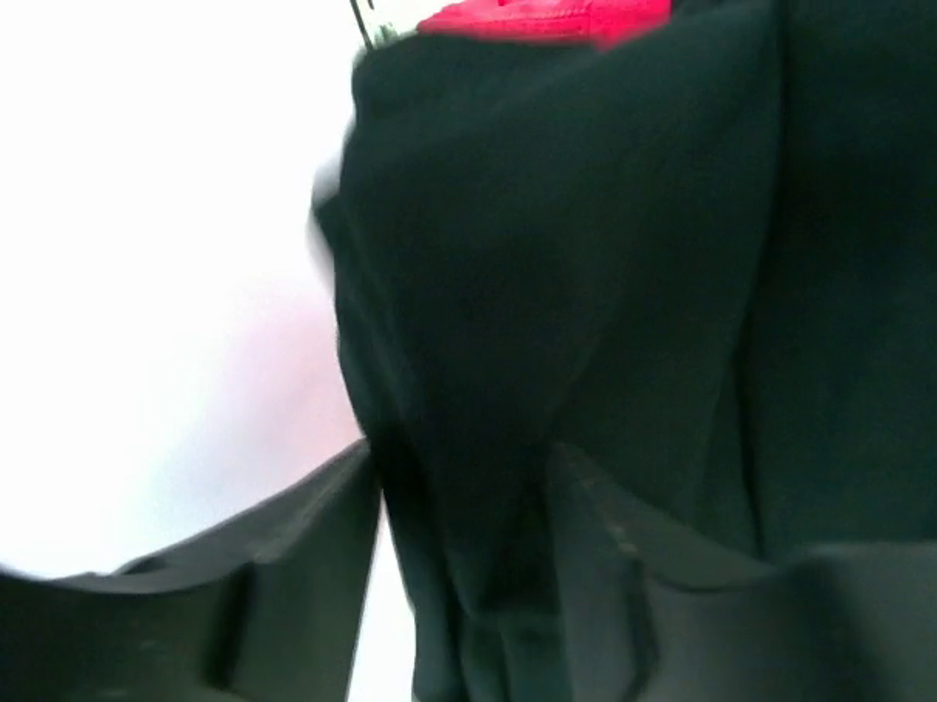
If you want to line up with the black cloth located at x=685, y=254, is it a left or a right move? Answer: Right, as far as I can tell.
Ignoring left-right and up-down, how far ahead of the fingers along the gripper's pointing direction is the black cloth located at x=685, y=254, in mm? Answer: Approx. 57 mm.
